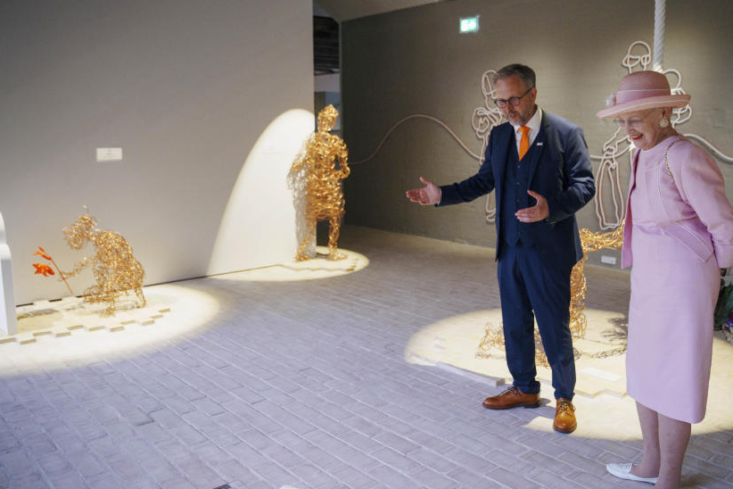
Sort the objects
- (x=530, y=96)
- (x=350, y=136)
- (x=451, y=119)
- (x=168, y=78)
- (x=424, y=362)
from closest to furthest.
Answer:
(x=530, y=96) → (x=424, y=362) → (x=168, y=78) → (x=451, y=119) → (x=350, y=136)

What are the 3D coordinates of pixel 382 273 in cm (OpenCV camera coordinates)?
(17, 32, 720)

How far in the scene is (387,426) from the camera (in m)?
3.49

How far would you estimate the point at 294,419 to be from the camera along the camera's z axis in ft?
11.8

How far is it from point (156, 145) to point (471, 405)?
14.3ft

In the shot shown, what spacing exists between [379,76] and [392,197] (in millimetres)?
1861

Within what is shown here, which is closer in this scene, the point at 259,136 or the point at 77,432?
the point at 77,432

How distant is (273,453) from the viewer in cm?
321

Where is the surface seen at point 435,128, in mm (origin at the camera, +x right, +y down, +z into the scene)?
(980, -1647, 9220)

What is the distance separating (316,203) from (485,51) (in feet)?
9.95

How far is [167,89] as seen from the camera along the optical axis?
21.6ft

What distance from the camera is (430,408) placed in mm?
3713

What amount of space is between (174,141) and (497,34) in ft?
14.0

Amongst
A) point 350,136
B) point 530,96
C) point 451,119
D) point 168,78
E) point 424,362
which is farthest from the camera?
point 350,136

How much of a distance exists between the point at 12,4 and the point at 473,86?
5.34 m

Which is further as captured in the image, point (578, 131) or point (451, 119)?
point (451, 119)

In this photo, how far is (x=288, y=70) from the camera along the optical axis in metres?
7.42

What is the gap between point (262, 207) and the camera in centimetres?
745

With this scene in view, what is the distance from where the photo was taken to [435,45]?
29.8 ft

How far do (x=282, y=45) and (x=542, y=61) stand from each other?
10.1 feet

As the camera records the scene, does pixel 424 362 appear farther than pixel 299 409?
Yes

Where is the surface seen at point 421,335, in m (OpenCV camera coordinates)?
(0.42, 0.70, 5.01)

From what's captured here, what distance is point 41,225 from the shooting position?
598 cm
